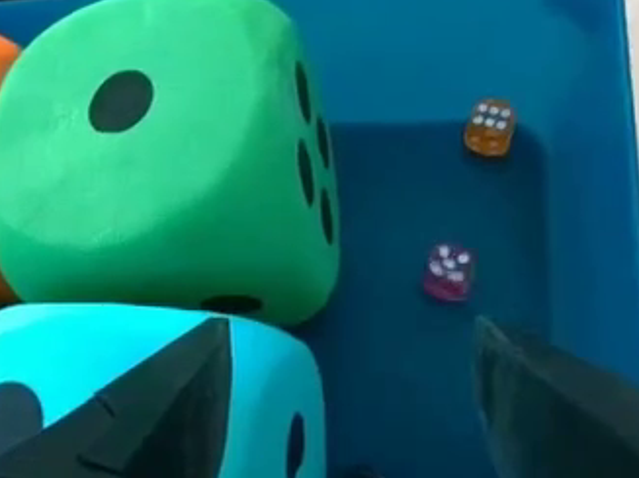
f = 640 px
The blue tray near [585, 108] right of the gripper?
Yep.
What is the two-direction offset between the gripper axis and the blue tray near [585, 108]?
Aligning the claw with the blue tray near [585, 108] in the tool frame takes 6.9 cm right and 2.8 cm up.
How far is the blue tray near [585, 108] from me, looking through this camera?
The blue tray near [585, 108] lies at roughly 17.2 cm from the camera.
